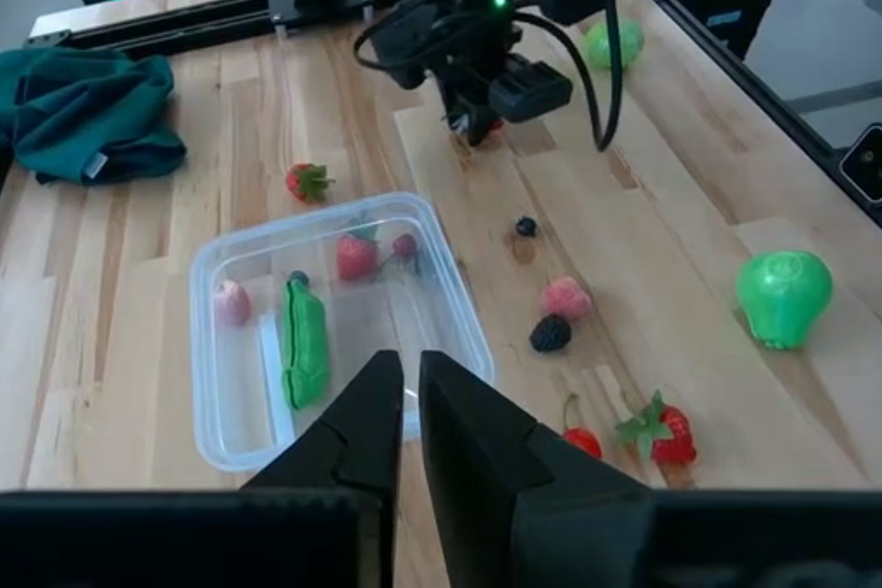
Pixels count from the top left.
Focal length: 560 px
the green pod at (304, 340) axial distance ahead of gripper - 26.0 cm
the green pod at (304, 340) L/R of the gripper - Left
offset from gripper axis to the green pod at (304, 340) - Left: 5.6 cm, down: 11.7 cm
